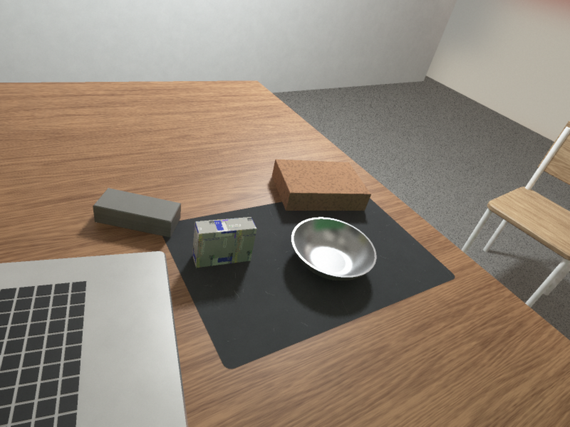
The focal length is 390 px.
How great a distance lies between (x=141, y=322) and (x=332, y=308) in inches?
10.17

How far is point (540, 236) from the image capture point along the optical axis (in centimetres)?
174.9

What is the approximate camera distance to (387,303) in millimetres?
593

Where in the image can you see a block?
[137, 212]

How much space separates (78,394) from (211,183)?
0.435 meters

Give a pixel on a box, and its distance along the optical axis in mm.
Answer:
(223, 241), 560 mm

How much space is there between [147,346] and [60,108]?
2.173 ft

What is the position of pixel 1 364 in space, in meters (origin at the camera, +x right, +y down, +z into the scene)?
(-0.290, 0.155, 0.401)

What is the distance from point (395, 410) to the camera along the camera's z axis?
459 millimetres

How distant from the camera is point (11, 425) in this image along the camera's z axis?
1.187 ft

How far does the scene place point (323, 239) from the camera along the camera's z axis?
0.671m

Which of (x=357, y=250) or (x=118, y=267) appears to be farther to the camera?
(x=357, y=250)

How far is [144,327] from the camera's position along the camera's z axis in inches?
18.45

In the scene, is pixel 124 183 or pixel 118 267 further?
pixel 124 183

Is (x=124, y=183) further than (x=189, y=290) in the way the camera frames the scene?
Yes

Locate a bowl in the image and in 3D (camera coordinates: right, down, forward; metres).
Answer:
(333, 248), at (0.083, 0.060, 0.664)

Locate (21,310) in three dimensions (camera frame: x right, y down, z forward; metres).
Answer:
(-0.306, 0.113, 0.454)

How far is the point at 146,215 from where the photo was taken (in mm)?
593

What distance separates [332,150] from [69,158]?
1.876ft

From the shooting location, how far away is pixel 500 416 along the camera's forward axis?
0.480m
